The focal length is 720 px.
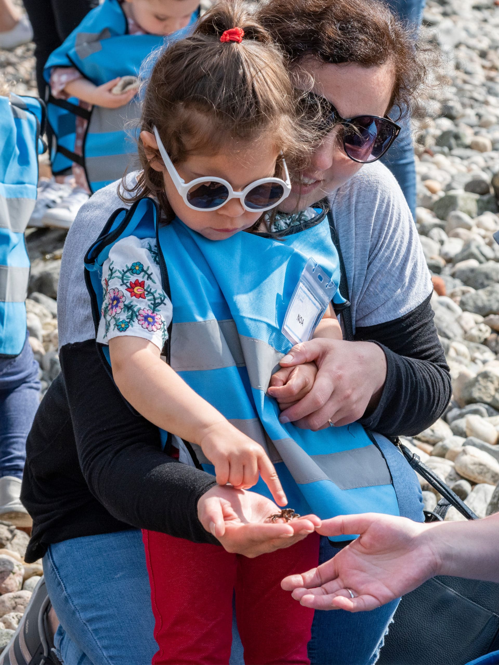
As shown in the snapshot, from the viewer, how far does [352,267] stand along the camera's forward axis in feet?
6.06

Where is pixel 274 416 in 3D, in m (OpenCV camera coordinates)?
(0.05, 0.18, 1.56)

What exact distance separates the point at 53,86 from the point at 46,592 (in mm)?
3006

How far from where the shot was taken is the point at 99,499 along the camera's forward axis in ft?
5.16

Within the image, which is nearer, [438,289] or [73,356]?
[73,356]

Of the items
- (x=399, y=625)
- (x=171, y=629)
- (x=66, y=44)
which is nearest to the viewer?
(x=171, y=629)

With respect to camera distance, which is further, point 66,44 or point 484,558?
point 66,44

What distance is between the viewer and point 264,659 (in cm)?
161

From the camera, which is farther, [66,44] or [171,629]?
[66,44]

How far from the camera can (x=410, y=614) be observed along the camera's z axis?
1.93 metres

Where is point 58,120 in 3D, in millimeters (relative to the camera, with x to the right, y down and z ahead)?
(-1095, -1218, 4152)

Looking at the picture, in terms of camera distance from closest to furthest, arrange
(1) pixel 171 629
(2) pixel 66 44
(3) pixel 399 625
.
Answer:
(1) pixel 171 629 < (3) pixel 399 625 < (2) pixel 66 44

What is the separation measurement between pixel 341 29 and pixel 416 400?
91 cm

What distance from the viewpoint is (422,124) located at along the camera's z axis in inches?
84.9

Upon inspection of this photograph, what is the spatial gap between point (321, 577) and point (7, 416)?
1853 mm

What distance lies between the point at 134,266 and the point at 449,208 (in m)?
4.04

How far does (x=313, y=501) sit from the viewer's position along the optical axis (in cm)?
155

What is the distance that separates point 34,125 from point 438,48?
5.59ft

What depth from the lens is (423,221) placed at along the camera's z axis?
4.97m

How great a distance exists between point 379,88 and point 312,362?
2.23 ft

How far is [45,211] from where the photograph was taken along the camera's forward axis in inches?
178

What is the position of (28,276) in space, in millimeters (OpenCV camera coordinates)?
(-897, -227, 2943)

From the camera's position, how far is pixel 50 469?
1824 mm
